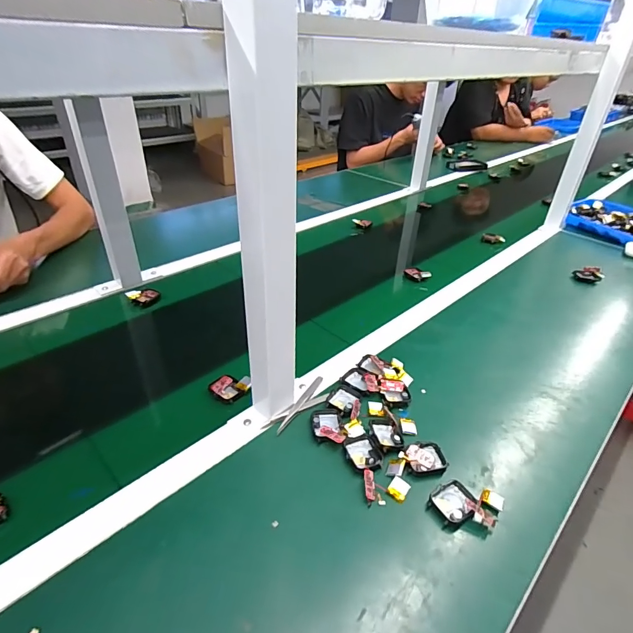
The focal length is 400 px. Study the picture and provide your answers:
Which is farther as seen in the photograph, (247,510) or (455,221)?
(455,221)

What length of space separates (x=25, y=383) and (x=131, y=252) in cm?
35.1

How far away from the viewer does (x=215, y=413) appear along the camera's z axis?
505 mm

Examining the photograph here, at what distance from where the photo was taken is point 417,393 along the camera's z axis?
547mm

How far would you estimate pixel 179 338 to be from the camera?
0.874m

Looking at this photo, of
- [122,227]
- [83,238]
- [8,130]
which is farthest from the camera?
[83,238]

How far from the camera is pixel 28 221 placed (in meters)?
1.043

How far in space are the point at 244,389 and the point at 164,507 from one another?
6.94 inches

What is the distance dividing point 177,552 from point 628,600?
1.158 m

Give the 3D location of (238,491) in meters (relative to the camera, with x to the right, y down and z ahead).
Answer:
(-0.081, 0.182, 0.415)

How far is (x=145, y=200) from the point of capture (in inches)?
99.80

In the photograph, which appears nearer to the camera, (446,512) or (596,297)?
(446,512)

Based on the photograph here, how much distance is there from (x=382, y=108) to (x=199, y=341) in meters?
1.285

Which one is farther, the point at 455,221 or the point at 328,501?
the point at 455,221

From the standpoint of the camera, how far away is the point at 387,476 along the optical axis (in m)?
0.437

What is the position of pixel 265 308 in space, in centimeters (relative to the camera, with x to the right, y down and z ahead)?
(-5.2, -0.8, 40.5)

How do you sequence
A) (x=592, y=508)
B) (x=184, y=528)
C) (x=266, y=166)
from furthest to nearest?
1. (x=592, y=508)
2. (x=184, y=528)
3. (x=266, y=166)

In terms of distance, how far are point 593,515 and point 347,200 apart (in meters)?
1.302

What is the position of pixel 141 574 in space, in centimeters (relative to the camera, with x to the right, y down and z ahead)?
(-15.4, 22.7, 35.0)

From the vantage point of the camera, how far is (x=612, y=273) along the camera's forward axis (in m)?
0.866

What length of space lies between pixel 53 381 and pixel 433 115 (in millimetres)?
1199

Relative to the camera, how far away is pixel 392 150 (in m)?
1.605

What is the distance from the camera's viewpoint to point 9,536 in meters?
0.379
